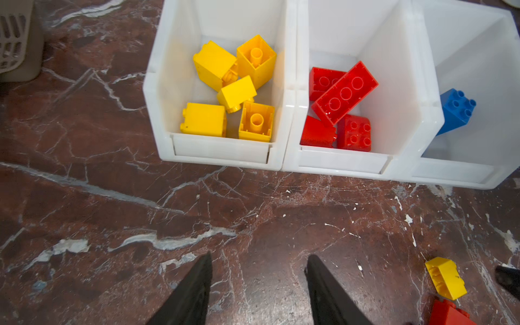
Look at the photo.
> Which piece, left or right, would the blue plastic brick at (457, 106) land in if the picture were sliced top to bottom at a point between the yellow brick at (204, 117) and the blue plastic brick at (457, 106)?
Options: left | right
right
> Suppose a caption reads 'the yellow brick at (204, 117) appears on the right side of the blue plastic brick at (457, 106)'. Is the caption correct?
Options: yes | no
no
